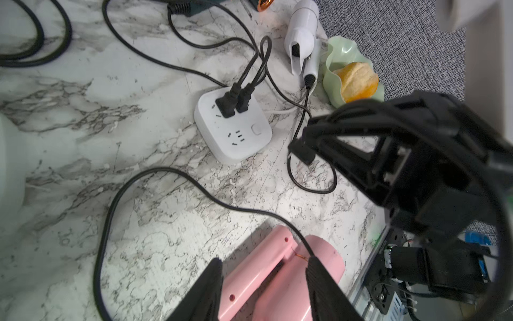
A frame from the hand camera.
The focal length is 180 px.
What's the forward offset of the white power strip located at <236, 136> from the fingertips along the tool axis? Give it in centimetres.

about 17.2 cm

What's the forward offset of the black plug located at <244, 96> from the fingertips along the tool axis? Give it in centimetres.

about 19.0 cm

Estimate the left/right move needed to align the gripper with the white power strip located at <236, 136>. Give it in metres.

0.035 m left

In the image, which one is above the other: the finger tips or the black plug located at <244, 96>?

the black plug located at <244, 96>

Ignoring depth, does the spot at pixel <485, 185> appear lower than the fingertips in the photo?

no

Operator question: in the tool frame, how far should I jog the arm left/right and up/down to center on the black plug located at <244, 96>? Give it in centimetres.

2.3 cm left, 5.5 cm up

